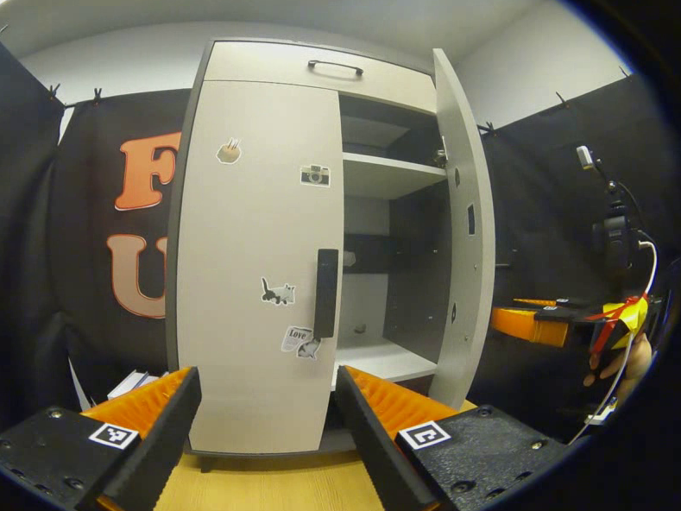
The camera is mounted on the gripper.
Question: Point to the dark vertical handle.
Answer: x=326, y=292

Question: How far off is the point at x=61, y=242 from whoever took this picture? In centimetres, please. Roughly is fine.
Answer: approx. 62 cm

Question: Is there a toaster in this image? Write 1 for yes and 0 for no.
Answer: 0

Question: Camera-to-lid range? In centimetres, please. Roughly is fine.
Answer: I can't spot any lid.

Question: Distance from the pale shoe cabinet at x=316, y=66 to the point at x=447, y=228? In centimetres, please. Roughly is fine.
Answer: approx. 47 cm

